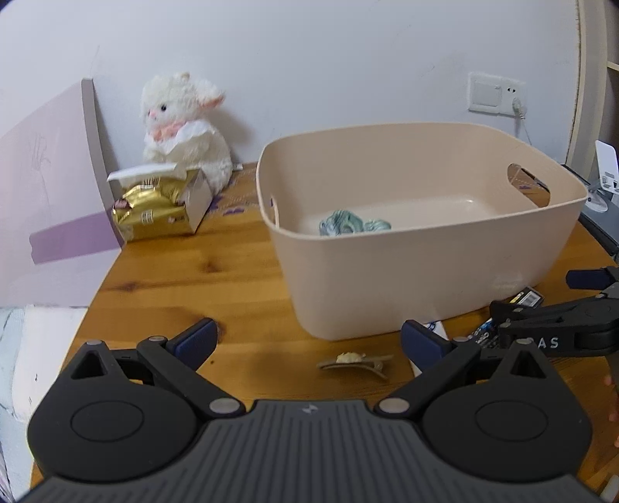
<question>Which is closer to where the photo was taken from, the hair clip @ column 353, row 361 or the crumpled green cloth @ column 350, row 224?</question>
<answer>The hair clip</answer>
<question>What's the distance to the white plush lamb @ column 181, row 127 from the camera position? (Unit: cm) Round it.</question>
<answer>40 cm</answer>
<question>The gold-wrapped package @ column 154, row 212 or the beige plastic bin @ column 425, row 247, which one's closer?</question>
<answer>The beige plastic bin</answer>
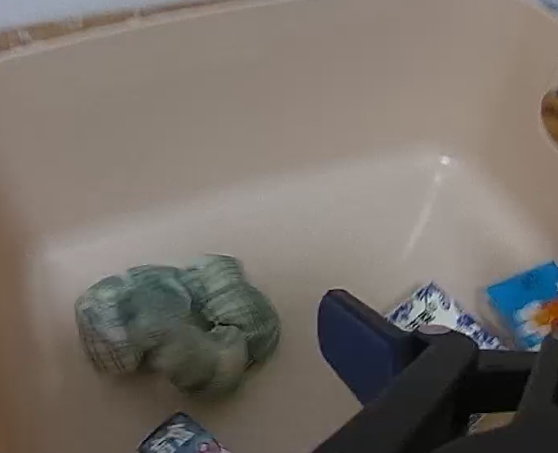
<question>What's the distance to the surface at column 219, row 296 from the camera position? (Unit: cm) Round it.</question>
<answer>27 cm</answer>
